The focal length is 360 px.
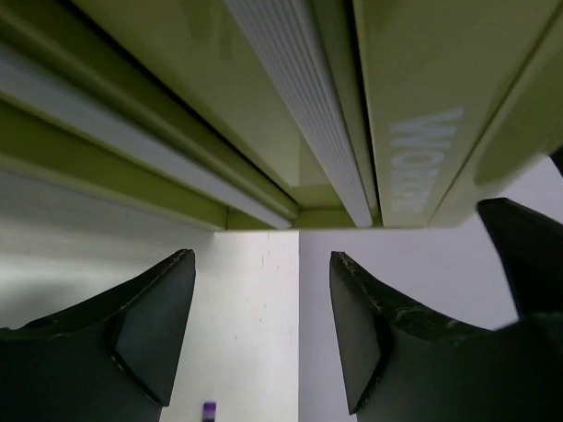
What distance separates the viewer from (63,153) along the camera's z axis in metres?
0.152

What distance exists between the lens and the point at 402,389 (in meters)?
0.064

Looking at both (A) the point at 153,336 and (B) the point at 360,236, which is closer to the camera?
(A) the point at 153,336

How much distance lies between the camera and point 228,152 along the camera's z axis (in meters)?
0.160

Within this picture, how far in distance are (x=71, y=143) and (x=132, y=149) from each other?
0.054 metres

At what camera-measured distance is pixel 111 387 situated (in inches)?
2.89

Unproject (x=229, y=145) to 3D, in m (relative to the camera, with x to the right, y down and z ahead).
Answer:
(-0.023, -0.028, 0.156)

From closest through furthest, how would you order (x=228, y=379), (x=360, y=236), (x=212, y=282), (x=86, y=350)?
(x=86, y=350) → (x=212, y=282) → (x=228, y=379) → (x=360, y=236)

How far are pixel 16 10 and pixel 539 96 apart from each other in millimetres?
112

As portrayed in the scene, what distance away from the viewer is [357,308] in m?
0.096

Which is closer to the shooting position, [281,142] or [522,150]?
[522,150]

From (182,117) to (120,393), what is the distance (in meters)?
0.086

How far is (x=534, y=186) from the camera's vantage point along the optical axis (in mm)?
584

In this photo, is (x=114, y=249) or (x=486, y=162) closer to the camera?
(x=486, y=162)

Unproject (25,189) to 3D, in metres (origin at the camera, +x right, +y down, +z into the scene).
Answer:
(-0.113, -0.009, 0.155)

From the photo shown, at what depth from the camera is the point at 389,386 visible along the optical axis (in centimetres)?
7.1

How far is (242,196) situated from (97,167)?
72 millimetres

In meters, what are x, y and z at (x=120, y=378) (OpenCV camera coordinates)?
(-0.036, 0.037, 0.078)

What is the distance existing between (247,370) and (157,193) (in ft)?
0.830

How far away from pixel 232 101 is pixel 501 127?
0.076 m

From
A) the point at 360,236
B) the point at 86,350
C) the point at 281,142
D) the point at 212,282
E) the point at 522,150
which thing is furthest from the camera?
the point at 360,236

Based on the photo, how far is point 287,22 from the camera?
0.062 metres

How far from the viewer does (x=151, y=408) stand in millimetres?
97
